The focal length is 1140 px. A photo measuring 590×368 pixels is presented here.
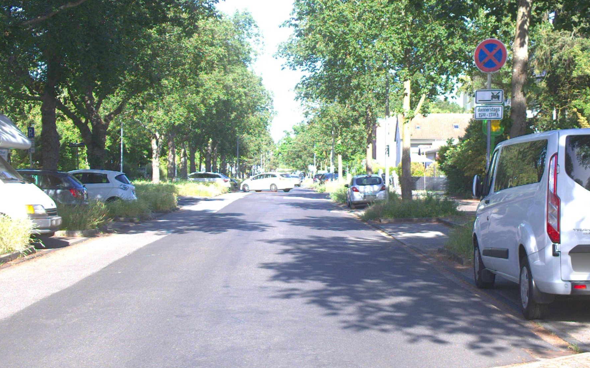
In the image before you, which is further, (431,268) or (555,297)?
(431,268)

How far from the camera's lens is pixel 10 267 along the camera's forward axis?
18.1m

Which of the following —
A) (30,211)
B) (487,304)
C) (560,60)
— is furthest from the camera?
(560,60)

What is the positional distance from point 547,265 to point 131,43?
70.7 ft

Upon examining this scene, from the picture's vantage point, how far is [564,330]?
1173 centimetres

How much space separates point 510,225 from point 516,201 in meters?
0.48

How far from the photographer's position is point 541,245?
11.7 metres

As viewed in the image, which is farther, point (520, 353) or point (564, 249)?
point (564, 249)

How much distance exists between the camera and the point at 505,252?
13.8 m

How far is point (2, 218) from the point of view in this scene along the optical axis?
2151 cm

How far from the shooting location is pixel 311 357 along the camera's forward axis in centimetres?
936

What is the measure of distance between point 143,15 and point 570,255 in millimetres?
19455

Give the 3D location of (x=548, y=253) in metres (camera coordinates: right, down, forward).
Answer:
(2.56, 0.69, 11.50)

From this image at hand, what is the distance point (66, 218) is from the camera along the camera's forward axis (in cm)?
2228

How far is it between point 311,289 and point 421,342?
4.83m

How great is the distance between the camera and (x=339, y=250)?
23274 mm

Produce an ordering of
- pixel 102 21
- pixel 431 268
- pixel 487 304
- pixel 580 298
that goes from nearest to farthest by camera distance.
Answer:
pixel 580 298
pixel 487 304
pixel 431 268
pixel 102 21

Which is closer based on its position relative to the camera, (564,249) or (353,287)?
(564,249)

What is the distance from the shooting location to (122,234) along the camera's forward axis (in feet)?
94.1

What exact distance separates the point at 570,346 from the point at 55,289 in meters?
7.19

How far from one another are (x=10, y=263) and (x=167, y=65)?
2478 centimetres

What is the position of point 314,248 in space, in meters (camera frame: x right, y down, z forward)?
(0.40, 1.32, 23.19)

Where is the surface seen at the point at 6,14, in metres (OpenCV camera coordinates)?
(-6.18, -3.61, 24.29)
